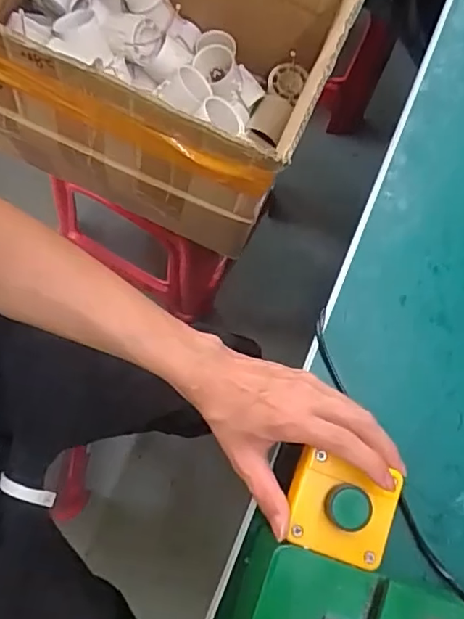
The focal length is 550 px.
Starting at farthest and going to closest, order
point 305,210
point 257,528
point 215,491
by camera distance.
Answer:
point 305,210 → point 215,491 → point 257,528

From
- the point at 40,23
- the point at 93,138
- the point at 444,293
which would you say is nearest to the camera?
the point at 444,293

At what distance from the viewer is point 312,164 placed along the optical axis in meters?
1.210

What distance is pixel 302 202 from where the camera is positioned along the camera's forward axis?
4.040 ft

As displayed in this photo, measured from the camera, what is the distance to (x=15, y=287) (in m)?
0.393

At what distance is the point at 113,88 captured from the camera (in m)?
0.464

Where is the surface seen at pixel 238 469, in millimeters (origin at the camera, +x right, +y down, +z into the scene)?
(4, 113, 390)

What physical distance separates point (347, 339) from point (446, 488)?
0.450ft

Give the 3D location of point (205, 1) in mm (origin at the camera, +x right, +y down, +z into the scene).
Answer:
(-35, -396, 715)

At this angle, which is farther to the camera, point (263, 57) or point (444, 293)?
point (263, 57)

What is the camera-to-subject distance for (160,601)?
3.425 ft

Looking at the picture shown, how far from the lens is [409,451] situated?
17.39 inches

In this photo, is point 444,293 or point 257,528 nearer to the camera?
point 257,528

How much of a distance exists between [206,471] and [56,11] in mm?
798

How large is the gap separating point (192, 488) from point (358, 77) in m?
0.864

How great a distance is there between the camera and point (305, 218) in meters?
1.244

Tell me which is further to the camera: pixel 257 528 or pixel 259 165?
pixel 259 165

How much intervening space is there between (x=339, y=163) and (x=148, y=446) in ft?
2.388

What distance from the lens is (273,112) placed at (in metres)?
0.713

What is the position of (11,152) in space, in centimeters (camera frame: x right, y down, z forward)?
(-27.4, -19.5, 68.2)

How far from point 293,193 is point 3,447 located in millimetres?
841

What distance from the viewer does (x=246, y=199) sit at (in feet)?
1.772

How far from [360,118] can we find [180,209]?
788mm
